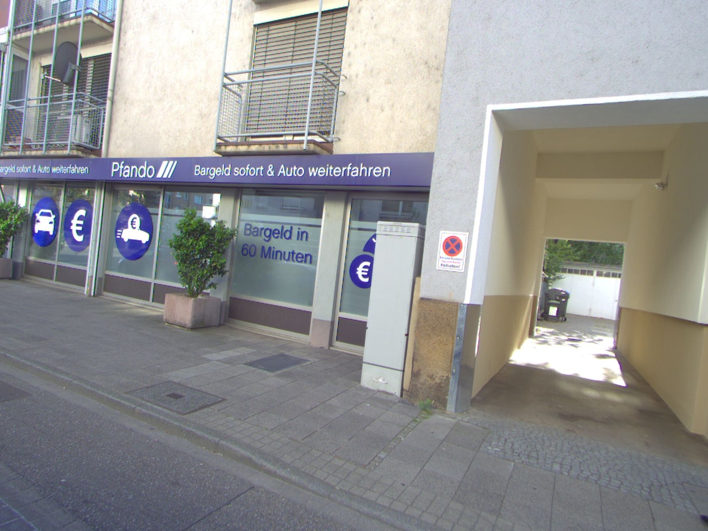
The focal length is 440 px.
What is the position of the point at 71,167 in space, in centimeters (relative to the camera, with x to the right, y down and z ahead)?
(-611, -204, 928)

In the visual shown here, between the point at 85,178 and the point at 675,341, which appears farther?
the point at 85,178

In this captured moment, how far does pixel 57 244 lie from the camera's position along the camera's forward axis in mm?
10270

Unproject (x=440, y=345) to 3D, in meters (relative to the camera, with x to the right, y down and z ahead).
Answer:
(0.91, 0.81, 4.63)

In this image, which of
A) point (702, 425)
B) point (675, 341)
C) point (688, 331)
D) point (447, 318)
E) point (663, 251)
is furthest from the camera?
point (663, 251)

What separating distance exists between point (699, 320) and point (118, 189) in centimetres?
1026

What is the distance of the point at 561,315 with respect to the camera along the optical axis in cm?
2018

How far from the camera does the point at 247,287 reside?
26.7 ft

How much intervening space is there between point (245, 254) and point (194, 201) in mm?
4158

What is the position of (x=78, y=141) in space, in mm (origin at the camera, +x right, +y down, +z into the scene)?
(-6006, -2602, 9364)

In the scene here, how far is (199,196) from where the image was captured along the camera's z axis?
34.0ft

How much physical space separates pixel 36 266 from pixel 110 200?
3138 millimetres

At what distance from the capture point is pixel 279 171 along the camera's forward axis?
6.86 meters

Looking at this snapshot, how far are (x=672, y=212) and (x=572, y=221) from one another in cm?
642

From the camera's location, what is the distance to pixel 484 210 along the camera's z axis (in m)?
4.59

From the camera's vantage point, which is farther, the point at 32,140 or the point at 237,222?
the point at 32,140

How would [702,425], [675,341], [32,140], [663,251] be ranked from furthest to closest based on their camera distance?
[32,140]
[663,251]
[675,341]
[702,425]

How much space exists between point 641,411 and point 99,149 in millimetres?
10975

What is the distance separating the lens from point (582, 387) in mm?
6762

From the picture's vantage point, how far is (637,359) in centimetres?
939

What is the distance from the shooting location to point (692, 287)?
5598mm

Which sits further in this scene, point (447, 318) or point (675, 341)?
point (675, 341)

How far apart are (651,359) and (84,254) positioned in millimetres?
11888
